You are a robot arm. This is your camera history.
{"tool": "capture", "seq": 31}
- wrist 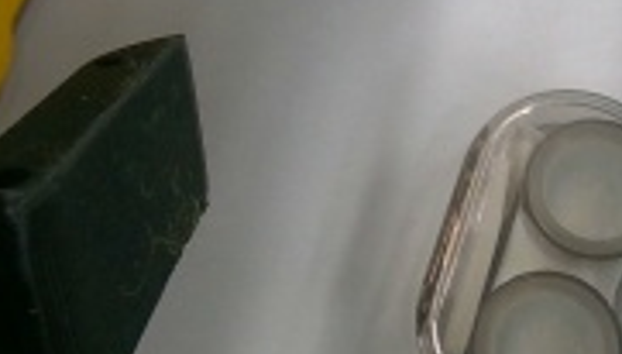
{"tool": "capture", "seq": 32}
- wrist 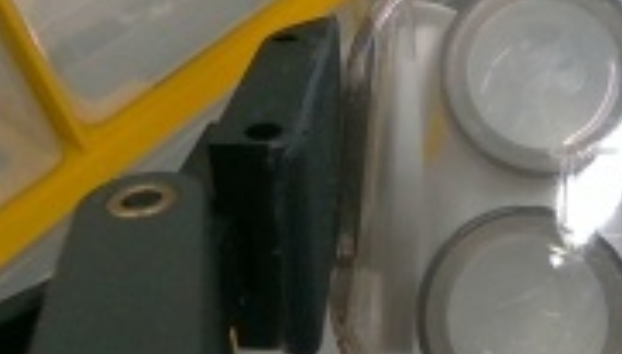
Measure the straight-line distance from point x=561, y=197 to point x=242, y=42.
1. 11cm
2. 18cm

2

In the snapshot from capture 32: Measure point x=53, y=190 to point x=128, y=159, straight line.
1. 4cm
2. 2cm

2

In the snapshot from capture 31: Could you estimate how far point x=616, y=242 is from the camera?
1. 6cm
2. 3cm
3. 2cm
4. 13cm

4

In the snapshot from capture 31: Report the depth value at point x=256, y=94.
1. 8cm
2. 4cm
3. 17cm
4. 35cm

3

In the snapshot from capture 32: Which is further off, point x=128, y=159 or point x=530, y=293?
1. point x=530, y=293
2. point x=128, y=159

2

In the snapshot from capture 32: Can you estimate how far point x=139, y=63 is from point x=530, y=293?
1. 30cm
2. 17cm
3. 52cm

2

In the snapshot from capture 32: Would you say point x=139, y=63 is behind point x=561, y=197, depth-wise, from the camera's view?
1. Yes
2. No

1

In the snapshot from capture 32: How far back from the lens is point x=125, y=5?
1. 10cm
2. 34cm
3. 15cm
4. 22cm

4

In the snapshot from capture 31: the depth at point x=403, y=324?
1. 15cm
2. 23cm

1

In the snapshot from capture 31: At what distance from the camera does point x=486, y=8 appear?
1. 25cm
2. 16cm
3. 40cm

2

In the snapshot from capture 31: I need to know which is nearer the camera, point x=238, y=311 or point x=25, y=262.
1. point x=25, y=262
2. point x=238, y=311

1

